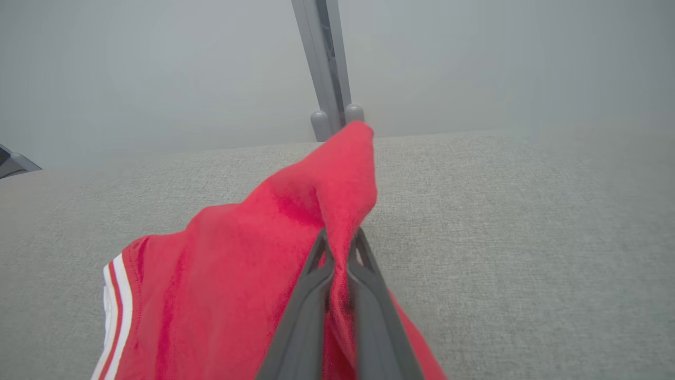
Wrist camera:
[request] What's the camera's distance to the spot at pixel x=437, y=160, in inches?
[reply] Looks like 9.2 in.
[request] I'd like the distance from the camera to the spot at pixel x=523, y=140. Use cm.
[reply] 23.3 cm or so.
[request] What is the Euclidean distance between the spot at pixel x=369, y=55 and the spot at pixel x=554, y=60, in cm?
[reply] Around 30.6 cm.
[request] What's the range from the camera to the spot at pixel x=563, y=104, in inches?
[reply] Close to 18.4 in.
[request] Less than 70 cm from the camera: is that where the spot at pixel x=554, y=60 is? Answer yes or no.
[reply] Yes.
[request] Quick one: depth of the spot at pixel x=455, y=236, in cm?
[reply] The depth is 17.9 cm.
